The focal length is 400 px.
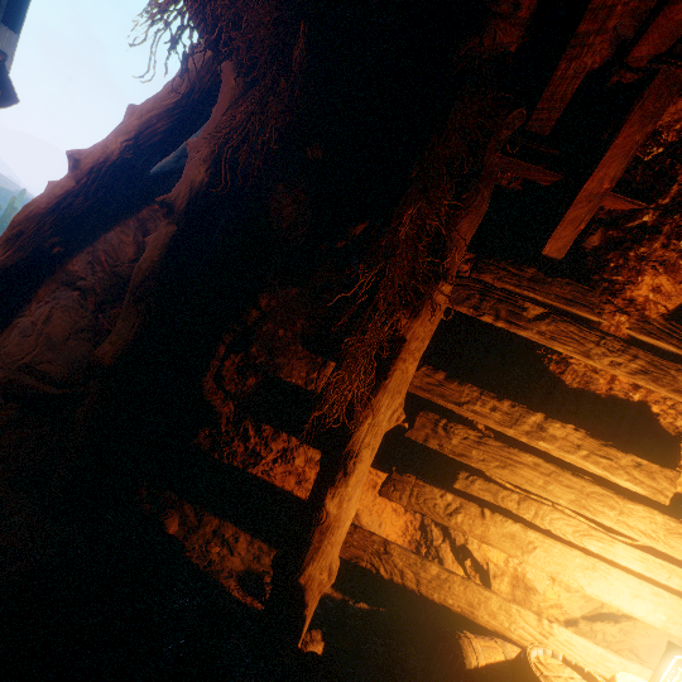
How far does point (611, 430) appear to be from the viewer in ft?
9.74

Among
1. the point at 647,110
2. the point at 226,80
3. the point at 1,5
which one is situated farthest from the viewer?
the point at 1,5

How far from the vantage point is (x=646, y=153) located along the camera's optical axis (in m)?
2.57

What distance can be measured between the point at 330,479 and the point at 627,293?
2415 millimetres

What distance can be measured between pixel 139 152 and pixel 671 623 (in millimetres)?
5356

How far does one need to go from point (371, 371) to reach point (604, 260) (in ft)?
6.20

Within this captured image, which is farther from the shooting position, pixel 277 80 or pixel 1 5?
pixel 1 5

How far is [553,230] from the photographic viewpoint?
284 cm

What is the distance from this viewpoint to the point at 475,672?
2.52 meters

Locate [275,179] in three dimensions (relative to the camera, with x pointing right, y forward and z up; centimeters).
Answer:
(-55, 351, 137)

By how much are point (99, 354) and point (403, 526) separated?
9.46 ft

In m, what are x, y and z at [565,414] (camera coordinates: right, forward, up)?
(1.69, 2.98, -0.56)

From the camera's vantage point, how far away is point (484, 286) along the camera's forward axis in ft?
9.82

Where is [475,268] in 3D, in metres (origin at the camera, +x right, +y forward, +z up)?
(1.01, 3.01, 0.54)

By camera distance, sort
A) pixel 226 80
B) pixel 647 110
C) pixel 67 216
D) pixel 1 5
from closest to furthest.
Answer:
pixel 647 110, pixel 226 80, pixel 67 216, pixel 1 5

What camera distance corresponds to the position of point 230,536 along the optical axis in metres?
3.54

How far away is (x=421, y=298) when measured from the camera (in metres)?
2.69

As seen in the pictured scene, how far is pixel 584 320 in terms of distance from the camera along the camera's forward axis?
2914mm

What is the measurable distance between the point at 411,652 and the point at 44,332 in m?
4.19

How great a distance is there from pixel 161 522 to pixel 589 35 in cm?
439

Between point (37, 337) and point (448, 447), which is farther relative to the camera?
point (37, 337)

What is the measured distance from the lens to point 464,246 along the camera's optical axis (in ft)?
9.35

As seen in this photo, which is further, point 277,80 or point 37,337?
point 37,337
